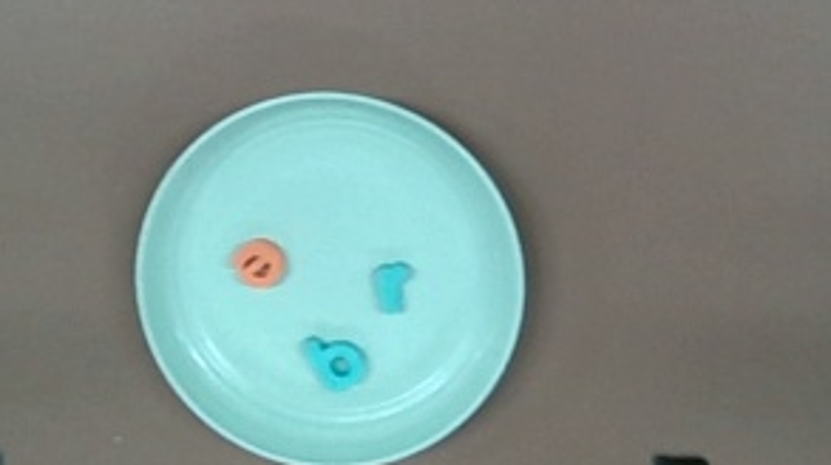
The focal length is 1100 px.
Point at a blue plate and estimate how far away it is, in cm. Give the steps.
Pixel: (355, 361)
Opposite edges: (137, 282), (523, 282)
Apparent size = 523 - 137 = 386 px
Actual size: about 19.8 cm
Depth = focal length * actual size / apparent size = 1100 * 19.8 / 386 = 56.4 cm
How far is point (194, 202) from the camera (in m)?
0.572
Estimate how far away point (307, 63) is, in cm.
57.0
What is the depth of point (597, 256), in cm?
56.9
